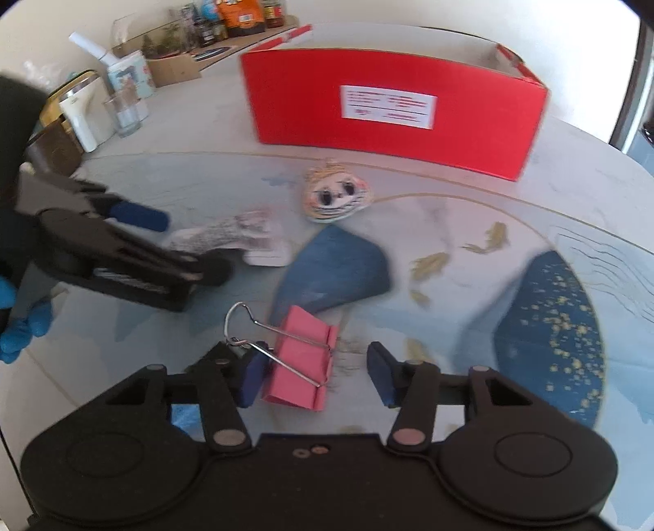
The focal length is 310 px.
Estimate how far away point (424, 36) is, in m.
0.298
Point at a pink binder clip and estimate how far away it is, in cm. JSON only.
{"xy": [305, 342], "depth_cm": 13.8}
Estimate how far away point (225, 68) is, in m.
0.612
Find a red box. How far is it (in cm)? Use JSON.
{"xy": [439, 96], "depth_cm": 20.4}
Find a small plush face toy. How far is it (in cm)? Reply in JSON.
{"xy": [334, 194], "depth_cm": 21.2}
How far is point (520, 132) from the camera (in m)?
0.200
